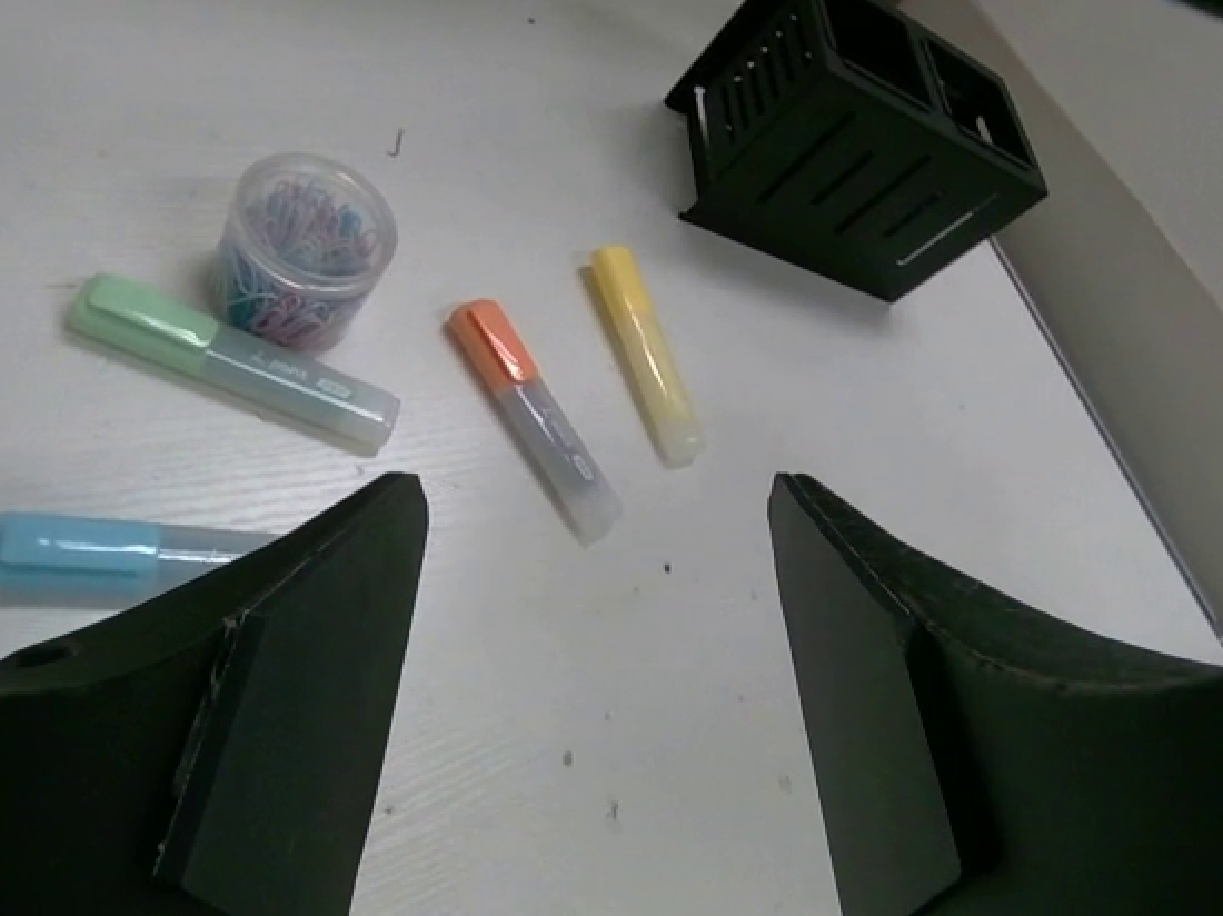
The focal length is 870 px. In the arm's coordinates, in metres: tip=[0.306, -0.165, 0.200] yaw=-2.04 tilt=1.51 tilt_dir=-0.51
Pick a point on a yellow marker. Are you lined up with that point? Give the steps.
Yellow marker: at (674, 425)
Where the gripper would land if lowered vertically: (299, 735)
Gap right in the picture ≈ 0.148 m
Gap up in the picture ≈ 0.165 m
Picture right, in the arm's axes = (cos(yaw), sin(yaw)) = (cos(-2.04), sin(-2.04)) = (-0.452, -0.892)
Picture up, in the arm's axes = (-sin(yaw), cos(yaw)) = (0.892, -0.452)
Move = gap right * picture right + gap up * picture up = 0.148 * (-0.452, -0.892) + 0.165 * (0.892, -0.452) = (0.080, -0.207) m
New position = tip + move = (0.306, -0.165) + (0.080, -0.207) = (0.386, -0.372) m
Distance to move = sqrt(0.080^2 + (-0.207)^2) = 0.222 m
Lined up (within 0.02 m)? 0.222 >= 0.02, so no
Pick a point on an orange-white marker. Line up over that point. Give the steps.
Orange-white marker: at (481, 327)
Where the gripper would land if lowered vertically: (299, 735)
Gap right in the picture ≈ 0.039 m
Gap up in the picture ≈ 0.176 m
Picture right, in the arm's axes = (cos(yaw), sin(yaw)) = (cos(-2.04), sin(-2.04)) = (-0.452, -0.892)
Picture up, in the arm's axes = (-sin(yaw), cos(yaw)) = (0.892, -0.452)
Move = gap right * picture right + gap up * picture up = 0.039 * (-0.452, -0.892) + 0.176 * (0.892, -0.452) = (0.139, -0.114) m
New position = tip + move = (0.306, -0.165) + (0.139, -0.114) = (0.445, -0.279) m
Distance to move = sqrt(0.139^2 + (-0.114)^2) = 0.180 m
Lined up to begin with (within 0.02 m)? 0.180 >= 0.02, so no
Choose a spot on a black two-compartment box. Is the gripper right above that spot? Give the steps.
Black two-compartment box: at (861, 150)
Where the gripper would land if lowered vertically: (299, 735)
Gap right in the picture ≈ 0.217 m
Gap up in the picture ≈ 0.321 m
Picture right, in the arm's axes = (cos(yaw), sin(yaw)) = (cos(-2.04), sin(-2.04)) = (-0.452, -0.892)
Picture up, in the arm's axes = (-sin(yaw), cos(yaw)) = (0.892, -0.452)
Move = gap right * picture right + gap up * picture up = 0.217 * (-0.452, -0.892) + 0.321 * (0.892, -0.452) = (0.188, -0.339) m
New position = tip + move = (0.306, -0.165) + (0.188, -0.339) = (0.494, -0.504) m
Distance to move = sqrt(0.188^2 + (-0.339)^2) = 0.388 m
Lined up (within 0.02 m)? 0.388 >= 0.02, so no
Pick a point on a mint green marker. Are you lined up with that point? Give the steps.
Mint green marker: at (121, 314)
Where the gripper would land if lowered vertically: (299, 735)
Gap right in the picture ≈ -0.093 m
Gap up in the picture ≈ 0.126 m
Picture right, in the arm's axes = (cos(yaw), sin(yaw)) = (cos(-2.04), sin(-2.04)) = (-0.452, -0.892)
Picture up, in the arm's axes = (-sin(yaw), cos(yaw)) = (0.892, -0.452)
Move = gap right * picture right + gap up * picture up = -0.093 * (-0.452, -0.892) + 0.126 * (0.892, -0.452) = (0.154, 0.026) m
New position = tip + move = (0.306, -0.165) + (0.154, 0.026) = (0.460, -0.139) m
Distance to move = sqrt(0.154^2 + 0.026^2) = 0.156 m
Lined up (within 0.02 m)? 0.156 >= 0.02, so no
